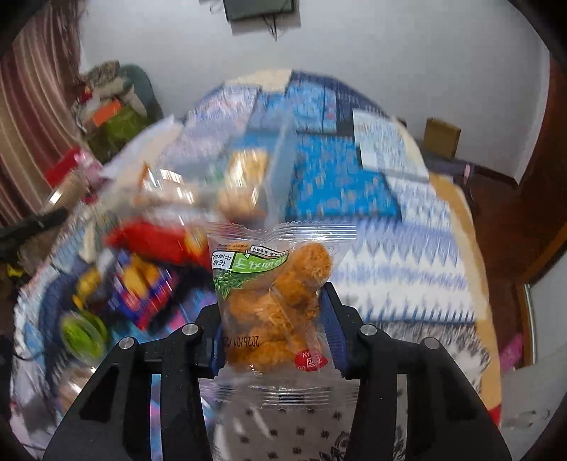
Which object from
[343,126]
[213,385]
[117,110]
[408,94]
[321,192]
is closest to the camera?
[213,385]

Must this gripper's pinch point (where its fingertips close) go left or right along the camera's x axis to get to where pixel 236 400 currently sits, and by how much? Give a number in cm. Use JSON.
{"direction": "left", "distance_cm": 3.1}

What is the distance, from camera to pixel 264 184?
0.566 feet

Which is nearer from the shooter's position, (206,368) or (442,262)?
(206,368)

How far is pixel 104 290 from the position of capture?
0.152 metres

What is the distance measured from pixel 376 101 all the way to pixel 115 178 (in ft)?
4.835

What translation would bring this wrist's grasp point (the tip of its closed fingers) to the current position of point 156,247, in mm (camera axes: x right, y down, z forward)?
(-94, -27, 22)

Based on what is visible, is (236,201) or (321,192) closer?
(236,201)

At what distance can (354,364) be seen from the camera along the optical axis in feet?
0.206

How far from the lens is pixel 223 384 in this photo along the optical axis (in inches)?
5.33

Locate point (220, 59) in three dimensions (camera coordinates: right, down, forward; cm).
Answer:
(-36.5, -112.8, 104.1)

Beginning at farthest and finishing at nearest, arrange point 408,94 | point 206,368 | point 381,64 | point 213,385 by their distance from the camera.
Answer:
point 408,94 > point 381,64 > point 213,385 > point 206,368

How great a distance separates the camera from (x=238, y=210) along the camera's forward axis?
203mm

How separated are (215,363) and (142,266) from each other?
0.140 m

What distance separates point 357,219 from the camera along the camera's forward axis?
0.221 metres

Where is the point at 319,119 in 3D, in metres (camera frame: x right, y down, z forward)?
(0.092, -0.251, 0.423)

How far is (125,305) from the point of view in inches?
5.95

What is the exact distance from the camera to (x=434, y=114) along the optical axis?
98.3cm

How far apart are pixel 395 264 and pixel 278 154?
0.497 feet

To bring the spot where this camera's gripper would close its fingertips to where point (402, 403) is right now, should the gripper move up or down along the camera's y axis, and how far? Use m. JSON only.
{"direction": "down", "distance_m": 0.082}

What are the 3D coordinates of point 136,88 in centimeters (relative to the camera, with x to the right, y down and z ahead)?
(-104.0, -108.6, 109.5)

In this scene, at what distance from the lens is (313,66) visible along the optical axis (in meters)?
0.998

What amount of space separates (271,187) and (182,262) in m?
0.094

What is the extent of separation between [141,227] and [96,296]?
0.080 m

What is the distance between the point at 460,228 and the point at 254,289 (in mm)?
283

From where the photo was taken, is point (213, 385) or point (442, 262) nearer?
point (213, 385)

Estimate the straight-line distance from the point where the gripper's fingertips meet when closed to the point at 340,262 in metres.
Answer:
0.088
